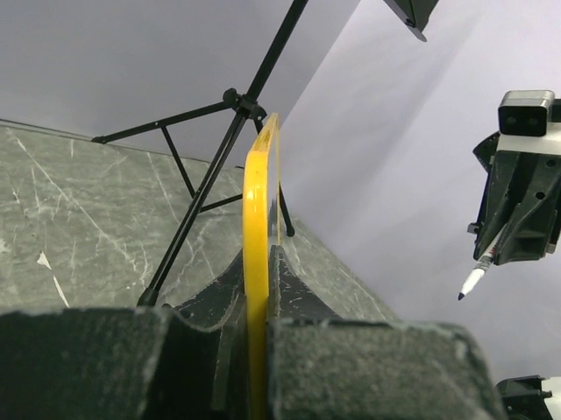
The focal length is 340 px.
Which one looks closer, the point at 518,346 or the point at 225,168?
the point at 518,346

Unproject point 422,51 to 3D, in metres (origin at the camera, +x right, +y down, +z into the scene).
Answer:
(0.320, -0.361, 0.761)

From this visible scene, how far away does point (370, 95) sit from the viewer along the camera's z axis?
0.825m

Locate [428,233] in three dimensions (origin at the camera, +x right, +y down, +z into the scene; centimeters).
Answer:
(32.4, 4.6, 74.4)

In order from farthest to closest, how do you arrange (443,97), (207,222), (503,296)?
(443,97) → (503,296) → (207,222)

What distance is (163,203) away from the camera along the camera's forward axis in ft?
1.920

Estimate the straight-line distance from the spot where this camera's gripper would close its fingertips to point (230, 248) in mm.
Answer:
446

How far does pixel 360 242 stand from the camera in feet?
2.717

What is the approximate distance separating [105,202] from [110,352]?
52.6 centimetres

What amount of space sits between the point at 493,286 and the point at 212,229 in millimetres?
558

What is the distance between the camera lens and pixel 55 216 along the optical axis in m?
0.421

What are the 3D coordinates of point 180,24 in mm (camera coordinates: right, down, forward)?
(-181, -345, 622)

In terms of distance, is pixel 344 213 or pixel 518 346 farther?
pixel 344 213

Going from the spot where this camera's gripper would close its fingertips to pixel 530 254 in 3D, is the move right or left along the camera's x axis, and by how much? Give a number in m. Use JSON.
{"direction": "right", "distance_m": 0.243}

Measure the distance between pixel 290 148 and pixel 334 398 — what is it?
0.938 m

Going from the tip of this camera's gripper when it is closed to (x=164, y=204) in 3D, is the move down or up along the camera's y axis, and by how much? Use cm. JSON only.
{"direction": "up", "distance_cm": 3.1}

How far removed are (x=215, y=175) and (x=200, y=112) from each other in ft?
0.504

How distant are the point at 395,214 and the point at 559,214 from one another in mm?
460

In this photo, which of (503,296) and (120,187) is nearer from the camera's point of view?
(120,187)

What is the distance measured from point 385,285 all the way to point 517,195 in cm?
49.4

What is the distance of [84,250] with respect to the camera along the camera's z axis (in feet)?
1.320

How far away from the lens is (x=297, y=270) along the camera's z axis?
655 mm

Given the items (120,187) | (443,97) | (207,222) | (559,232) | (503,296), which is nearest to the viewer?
(559,232)

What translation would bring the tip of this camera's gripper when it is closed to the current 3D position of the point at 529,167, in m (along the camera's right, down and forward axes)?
(0.250, -0.061, 0.181)

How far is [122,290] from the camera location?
385 millimetres

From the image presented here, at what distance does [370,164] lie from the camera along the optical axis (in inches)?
32.29

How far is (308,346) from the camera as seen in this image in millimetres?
32
